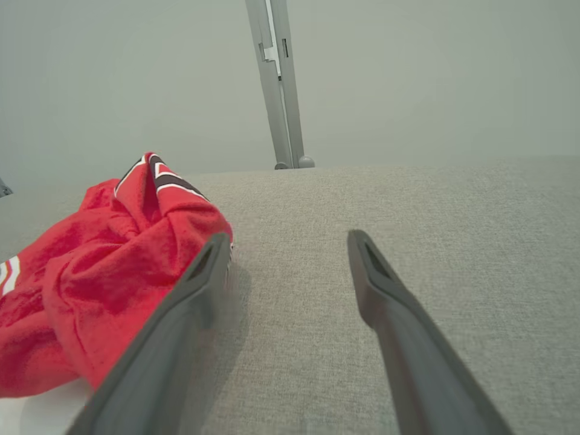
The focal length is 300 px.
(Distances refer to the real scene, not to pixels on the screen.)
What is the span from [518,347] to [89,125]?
94.9 cm

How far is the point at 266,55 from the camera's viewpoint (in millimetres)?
612

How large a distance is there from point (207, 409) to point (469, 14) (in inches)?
26.88

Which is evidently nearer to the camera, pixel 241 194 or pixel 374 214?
pixel 374 214

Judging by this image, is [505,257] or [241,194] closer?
[505,257]

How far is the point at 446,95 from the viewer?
600 mm

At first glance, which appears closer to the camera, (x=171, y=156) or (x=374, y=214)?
(x=374, y=214)

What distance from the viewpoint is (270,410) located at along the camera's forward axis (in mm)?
171

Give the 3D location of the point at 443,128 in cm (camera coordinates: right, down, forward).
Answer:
(32.4, -18.6, 63.8)

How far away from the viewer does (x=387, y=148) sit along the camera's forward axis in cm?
68.7

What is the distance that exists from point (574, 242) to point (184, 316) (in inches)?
11.90

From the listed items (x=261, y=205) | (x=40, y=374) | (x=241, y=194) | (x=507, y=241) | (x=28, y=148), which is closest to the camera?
(x=40, y=374)

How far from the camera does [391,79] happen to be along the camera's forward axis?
602mm

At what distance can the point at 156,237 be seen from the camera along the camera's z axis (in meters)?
0.167

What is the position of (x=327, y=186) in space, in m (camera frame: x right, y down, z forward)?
(0.046, -0.037, 0.366)

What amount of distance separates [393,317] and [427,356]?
0.012 metres

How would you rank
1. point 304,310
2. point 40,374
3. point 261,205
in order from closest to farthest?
1. point 40,374
2. point 304,310
3. point 261,205

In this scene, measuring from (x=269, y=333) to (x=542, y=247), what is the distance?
0.223m

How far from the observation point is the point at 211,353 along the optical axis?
0.664 ft

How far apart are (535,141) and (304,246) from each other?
623mm

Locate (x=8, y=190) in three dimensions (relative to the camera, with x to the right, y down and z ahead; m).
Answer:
(-0.974, -0.095, 0.971)

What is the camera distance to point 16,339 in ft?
0.477

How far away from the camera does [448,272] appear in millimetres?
231
